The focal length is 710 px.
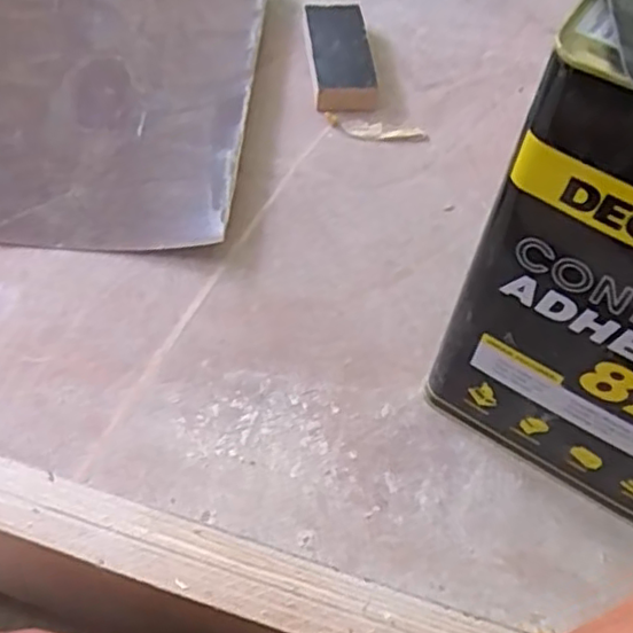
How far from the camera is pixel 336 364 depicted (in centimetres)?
45.8

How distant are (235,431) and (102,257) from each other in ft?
0.549

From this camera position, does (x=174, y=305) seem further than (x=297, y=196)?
No

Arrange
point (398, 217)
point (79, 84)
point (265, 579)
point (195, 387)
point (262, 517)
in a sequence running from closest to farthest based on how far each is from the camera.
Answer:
point (265, 579)
point (262, 517)
point (195, 387)
point (398, 217)
point (79, 84)

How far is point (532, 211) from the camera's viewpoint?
0.298 m

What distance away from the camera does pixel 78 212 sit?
1.712 ft

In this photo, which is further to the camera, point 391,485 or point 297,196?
point 297,196

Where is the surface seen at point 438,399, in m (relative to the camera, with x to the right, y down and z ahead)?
(0.075, 0.051, 0.431)

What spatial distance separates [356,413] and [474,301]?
0.119 metres

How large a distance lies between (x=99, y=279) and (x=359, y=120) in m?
0.262

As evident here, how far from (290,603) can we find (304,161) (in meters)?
0.359

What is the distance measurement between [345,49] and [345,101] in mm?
65

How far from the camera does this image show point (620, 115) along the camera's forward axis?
0.249 metres

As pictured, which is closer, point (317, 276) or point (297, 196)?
point (317, 276)

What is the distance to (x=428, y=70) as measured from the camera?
672 millimetres

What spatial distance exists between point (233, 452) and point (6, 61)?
1.372ft

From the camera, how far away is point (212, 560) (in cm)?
33.4

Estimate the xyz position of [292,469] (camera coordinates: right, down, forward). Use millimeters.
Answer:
(-14, 90, 412)

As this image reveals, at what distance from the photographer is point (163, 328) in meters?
0.464

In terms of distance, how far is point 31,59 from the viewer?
0.624 m

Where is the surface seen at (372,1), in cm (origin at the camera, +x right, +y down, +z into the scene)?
(5.6, -31.6, 72.8)

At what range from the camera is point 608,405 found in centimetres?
34.8

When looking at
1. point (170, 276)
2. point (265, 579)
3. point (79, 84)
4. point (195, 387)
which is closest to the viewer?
point (265, 579)
